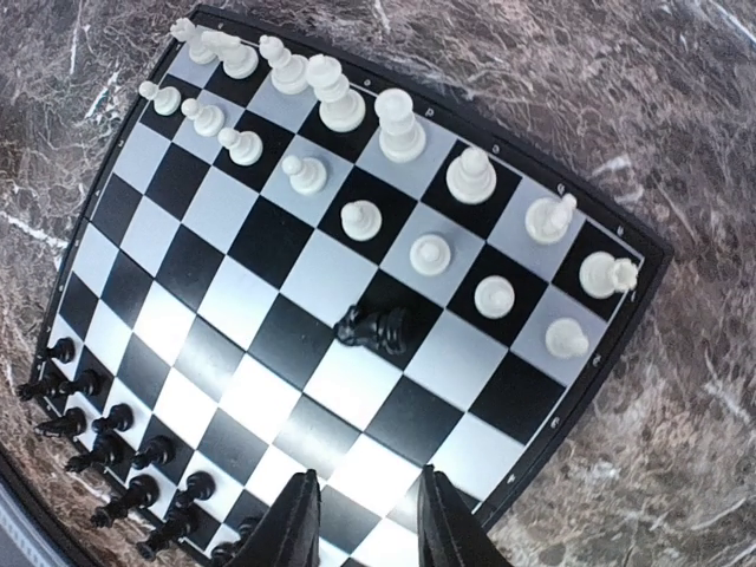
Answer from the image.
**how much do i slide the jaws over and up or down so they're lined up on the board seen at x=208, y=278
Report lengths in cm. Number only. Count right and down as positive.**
(-7.5, -1.2)

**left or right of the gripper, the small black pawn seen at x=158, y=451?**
left

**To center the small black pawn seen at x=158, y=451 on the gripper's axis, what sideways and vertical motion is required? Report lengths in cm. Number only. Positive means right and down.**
(-10.9, 7.0)

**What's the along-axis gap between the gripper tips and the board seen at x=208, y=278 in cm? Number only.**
10.1

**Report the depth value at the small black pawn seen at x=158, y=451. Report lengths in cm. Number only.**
18.0

